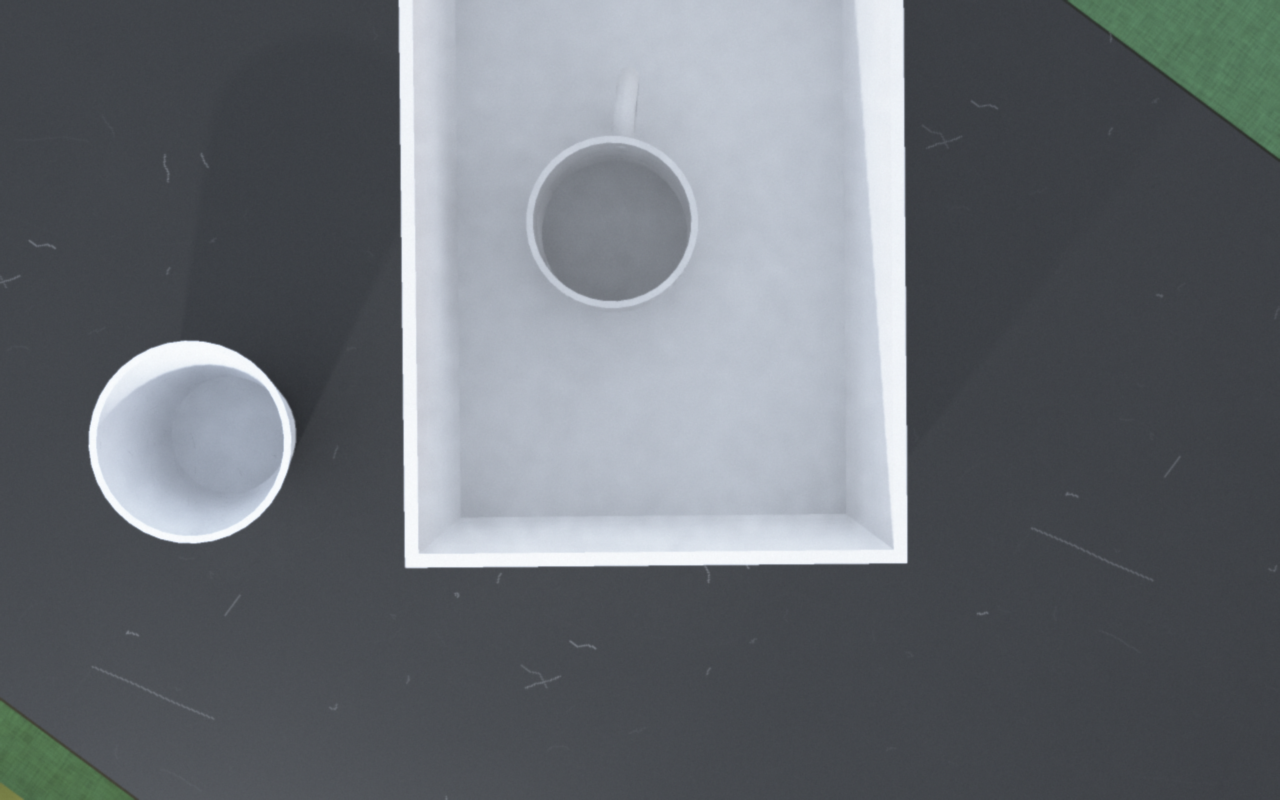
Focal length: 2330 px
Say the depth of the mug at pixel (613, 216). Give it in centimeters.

113.7 centimeters or so.

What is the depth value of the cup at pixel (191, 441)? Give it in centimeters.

It's 114.2 centimeters away.

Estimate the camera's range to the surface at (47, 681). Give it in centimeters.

It's about 114.8 centimeters away.

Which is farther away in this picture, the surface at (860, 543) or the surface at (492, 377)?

The surface at (492, 377) is further.

